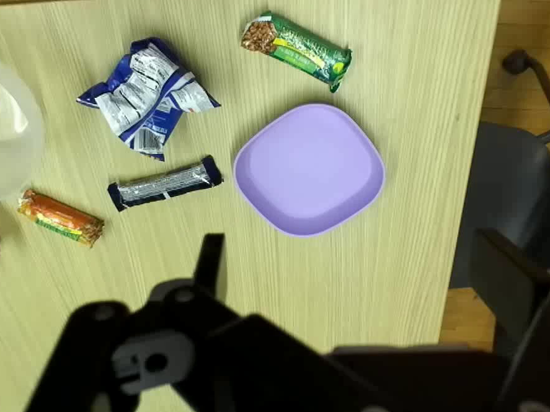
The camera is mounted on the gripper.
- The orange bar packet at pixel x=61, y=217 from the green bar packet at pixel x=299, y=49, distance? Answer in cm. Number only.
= 42.1
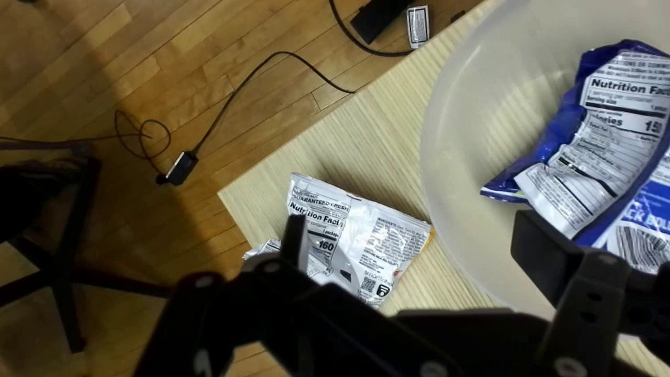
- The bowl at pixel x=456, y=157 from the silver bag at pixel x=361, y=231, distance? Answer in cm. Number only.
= 9.2
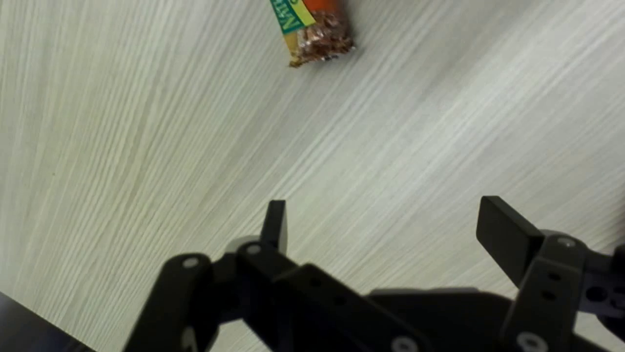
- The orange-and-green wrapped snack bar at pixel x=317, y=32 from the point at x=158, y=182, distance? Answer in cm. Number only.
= 22.9
